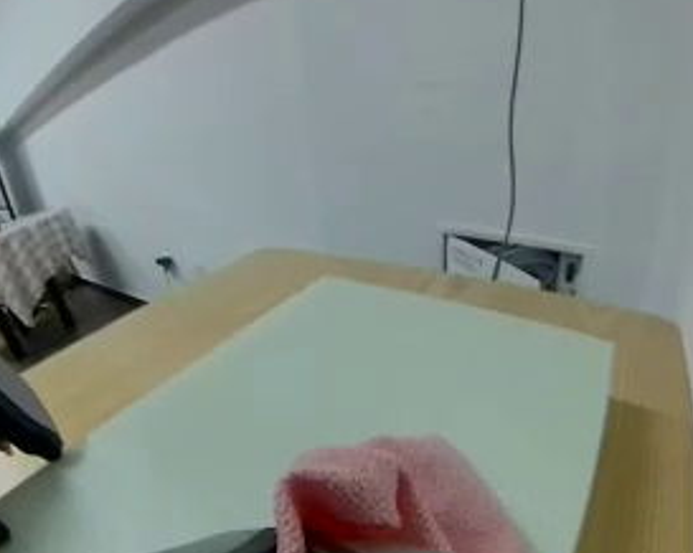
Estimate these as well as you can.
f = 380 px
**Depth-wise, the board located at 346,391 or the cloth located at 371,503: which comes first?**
Should be the cloth.

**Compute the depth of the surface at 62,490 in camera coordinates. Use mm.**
The depth is 150 mm.

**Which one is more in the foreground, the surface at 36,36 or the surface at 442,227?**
The surface at 442,227 is in front.

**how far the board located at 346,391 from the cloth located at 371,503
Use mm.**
About 119 mm.

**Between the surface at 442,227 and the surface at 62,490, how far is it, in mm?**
roughly 837 mm

